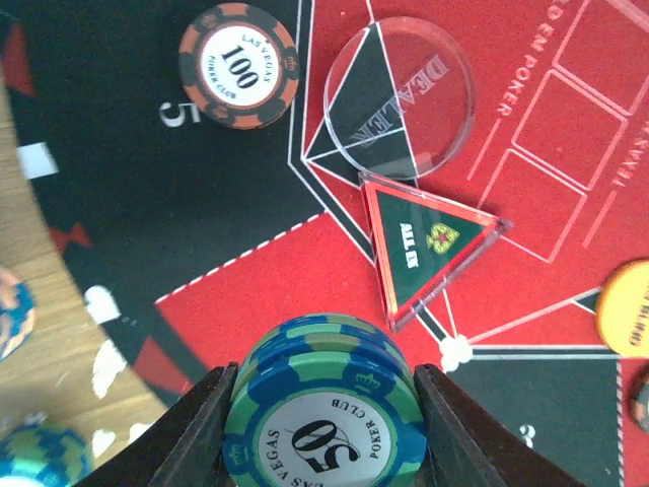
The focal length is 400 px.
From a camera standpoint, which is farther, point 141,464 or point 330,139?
point 330,139

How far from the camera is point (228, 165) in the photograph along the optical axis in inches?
6.09

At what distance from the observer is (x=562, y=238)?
0.183m

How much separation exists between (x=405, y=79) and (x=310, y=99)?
3.8 cm

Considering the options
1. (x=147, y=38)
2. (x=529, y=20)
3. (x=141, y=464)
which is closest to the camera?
(x=141, y=464)

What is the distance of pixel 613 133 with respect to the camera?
178 millimetres

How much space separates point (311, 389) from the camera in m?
0.072

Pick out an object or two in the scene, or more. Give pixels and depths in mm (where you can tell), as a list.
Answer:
- clear dealer disc [398, 100]
- all-in triangle [431, 245]: 168 mm
- orange disc [631, 306]: 190 mm

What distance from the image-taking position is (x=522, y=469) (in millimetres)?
53

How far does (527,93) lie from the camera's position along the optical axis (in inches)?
6.63

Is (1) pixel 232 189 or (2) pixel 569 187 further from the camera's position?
(2) pixel 569 187

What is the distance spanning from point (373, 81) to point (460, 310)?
10.6 cm

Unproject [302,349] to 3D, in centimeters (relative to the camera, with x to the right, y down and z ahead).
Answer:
(-0.4, 1.9, 7.6)

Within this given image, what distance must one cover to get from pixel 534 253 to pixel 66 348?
20.6 cm

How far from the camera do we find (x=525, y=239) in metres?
0.180

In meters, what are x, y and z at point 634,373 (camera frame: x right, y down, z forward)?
(0.159, 0.064, 0.201)

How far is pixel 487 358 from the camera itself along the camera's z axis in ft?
0.612

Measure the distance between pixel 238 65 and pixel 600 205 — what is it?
0.170m
